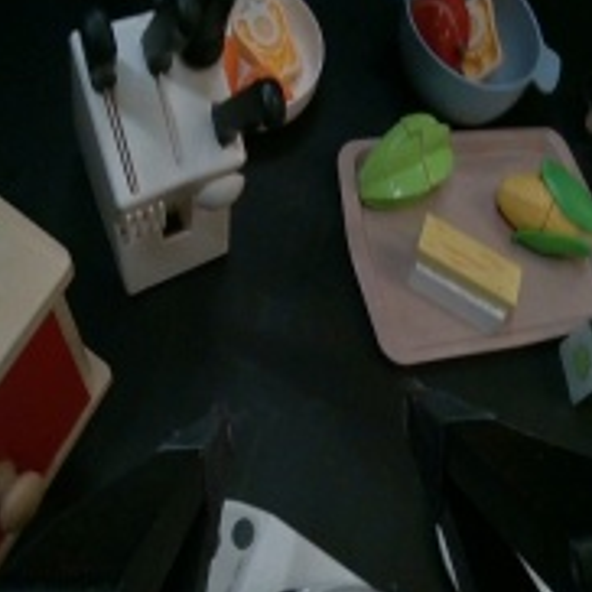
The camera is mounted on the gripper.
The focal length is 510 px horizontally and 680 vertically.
### The surface at column 444, row 27: more than 20 cm from the lens or not? Return a boolean.
True

### Depth estimate for the surface at column 463, row 164, please. Round it. Tell me briefly.
I'd estimate 42 cm.

### Tell me if the surface at column 258, row 359 is nearer to the camera than 25 cm. Return a boolean.
False

